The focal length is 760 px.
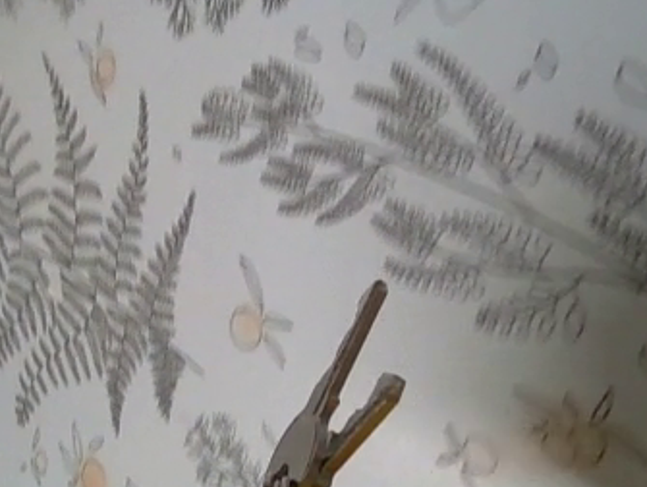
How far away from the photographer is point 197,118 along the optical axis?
15.6 cm

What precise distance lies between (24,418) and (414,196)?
13.5 cm

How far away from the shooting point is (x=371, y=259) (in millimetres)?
129

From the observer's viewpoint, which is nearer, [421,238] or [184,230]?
[421,238]

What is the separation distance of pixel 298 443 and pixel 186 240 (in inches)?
2.95

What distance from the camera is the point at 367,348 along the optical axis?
0.130 m

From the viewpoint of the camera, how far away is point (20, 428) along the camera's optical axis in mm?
202

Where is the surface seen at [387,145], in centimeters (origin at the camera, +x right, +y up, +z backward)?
(1.0, 1.6, -12.7)

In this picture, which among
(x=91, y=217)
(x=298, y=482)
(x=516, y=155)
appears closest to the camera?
(x=298, y=482)

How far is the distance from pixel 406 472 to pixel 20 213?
13.1 cm

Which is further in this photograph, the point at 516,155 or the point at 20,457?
the point at 20,457

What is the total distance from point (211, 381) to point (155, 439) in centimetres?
2.4

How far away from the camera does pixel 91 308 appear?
0.180 meters

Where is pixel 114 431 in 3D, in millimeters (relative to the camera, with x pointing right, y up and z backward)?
(-50, -45, -175)

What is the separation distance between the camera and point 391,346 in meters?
0.127

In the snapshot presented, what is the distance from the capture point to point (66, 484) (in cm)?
18.7

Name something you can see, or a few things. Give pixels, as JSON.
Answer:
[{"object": "key", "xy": [331, 391]}]

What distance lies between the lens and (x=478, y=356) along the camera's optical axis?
0.117 meters
